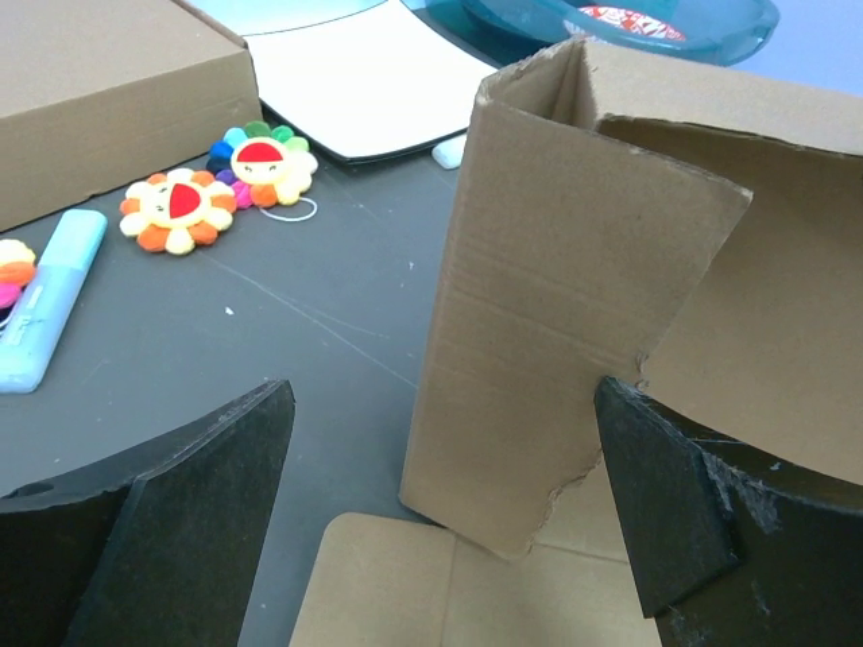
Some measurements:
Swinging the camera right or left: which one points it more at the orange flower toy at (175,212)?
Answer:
Left.
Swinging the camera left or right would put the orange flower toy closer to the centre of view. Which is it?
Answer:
Left.
